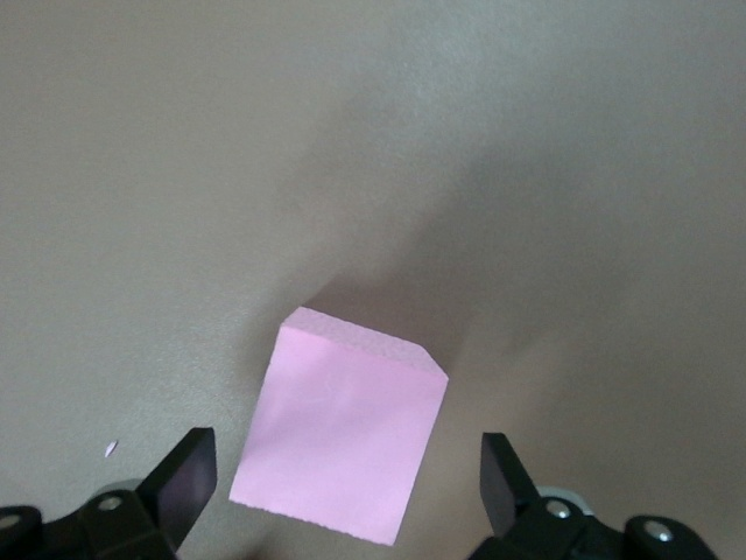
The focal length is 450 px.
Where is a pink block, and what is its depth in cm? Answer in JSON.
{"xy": [351, 397], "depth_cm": 15.0}
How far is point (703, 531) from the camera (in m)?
0.227
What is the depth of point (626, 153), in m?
0.215
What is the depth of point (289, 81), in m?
0.203
